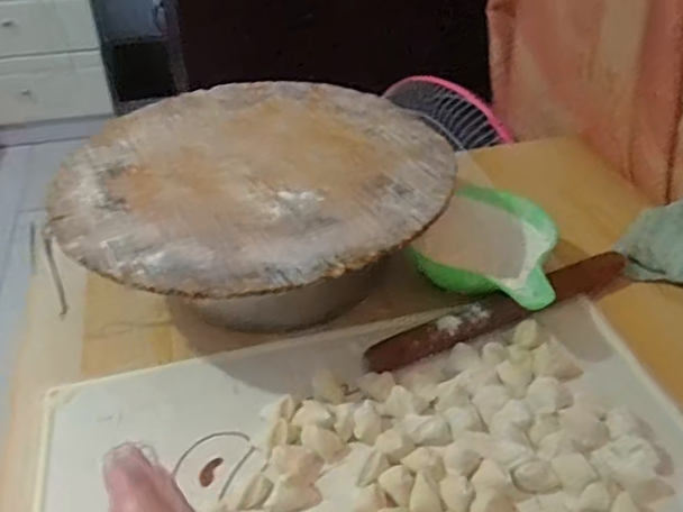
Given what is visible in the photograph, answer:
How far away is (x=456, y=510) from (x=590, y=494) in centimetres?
9.8

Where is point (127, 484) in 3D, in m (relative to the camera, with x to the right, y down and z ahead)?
(-0.099, 0.106, 0.319)

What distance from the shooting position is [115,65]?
207.8 cm

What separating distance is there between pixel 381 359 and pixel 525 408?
12.4 centimetres

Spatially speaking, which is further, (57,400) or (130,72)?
(130,72)

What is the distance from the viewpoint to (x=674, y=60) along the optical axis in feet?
2.341

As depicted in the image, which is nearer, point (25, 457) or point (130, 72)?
point (25, 457)

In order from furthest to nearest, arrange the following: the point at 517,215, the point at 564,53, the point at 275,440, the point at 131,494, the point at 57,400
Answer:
the point at 564,53
the point at 517,215
the point at 57,400
the point at 275,440
the point at 131,494

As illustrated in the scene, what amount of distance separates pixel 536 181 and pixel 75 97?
1.607 metres

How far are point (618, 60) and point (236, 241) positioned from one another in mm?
532

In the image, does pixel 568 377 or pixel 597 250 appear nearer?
pixel 568 377

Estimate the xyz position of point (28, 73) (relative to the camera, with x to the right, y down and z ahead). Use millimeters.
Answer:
(-887, -518, 1956)

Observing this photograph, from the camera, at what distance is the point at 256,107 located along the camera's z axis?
0.745 meters

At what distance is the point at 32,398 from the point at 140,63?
1.672 m

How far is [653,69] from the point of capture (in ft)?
2.471

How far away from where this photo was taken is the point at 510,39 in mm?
1039

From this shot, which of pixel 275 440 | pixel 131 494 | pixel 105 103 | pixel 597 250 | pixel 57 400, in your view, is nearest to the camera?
pixel 131 494

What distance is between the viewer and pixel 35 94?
1993mm

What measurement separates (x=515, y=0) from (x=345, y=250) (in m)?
0.646

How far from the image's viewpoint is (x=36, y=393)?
0.591 meters

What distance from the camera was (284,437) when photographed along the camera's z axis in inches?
20.91

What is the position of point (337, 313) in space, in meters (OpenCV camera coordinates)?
(-0.004, 0.058, 0.689)

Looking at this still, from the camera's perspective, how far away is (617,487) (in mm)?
507
